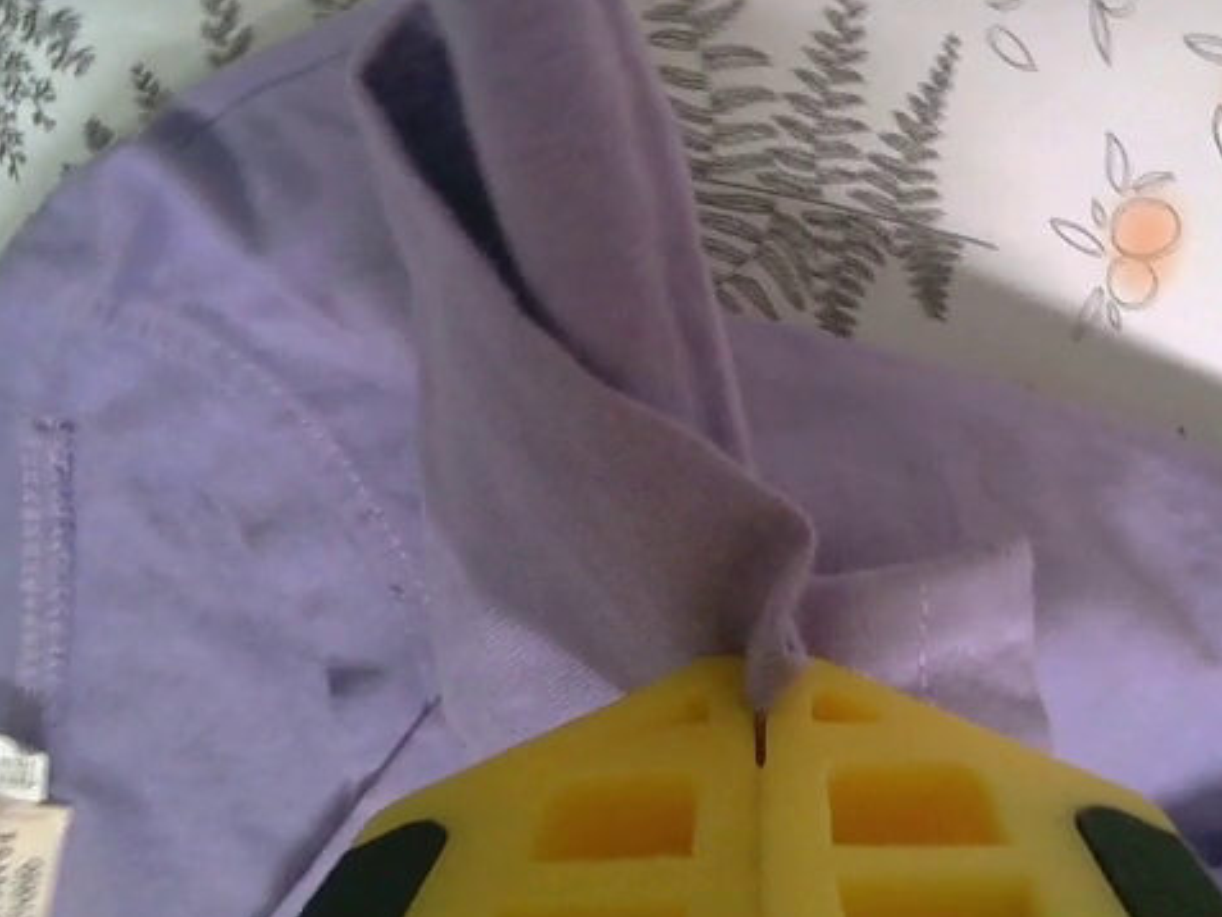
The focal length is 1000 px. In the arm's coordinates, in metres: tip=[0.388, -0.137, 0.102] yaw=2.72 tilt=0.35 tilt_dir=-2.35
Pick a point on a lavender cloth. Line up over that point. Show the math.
Lavender cloth: pixel (365, 446)
Going straight down, the gripper lands at: (693, 471)
Gap right in the picture ≈ -0.058 m
Gap up in the picture ≈ 0.007 m
Picture right, in the arm's axes = (cos(yaw), sin(yaw)) = (cos(2.72), sin(2.72)) = (-0.912, 0.409)
Picture up, in the arm's axes = (-sin(yaw), cos(yaw)) = (-0.409, -0.912)
Move = gap right × picture right + gap up × picture up = -0.058 × (-0.912, 0.409) + 0.007 × (-0.409, -0.912) = (0.050, -0.030) m
Goal = tip + move = (0.388, -0.137) + (0.050, -0.030) = (0.438, -0.167) m
Distance to move = √(0.050² + (-0.030)²) = 0.058 m
Lined up before the move (within 0.02 m)? 0.058 ≥ 0.02, so no
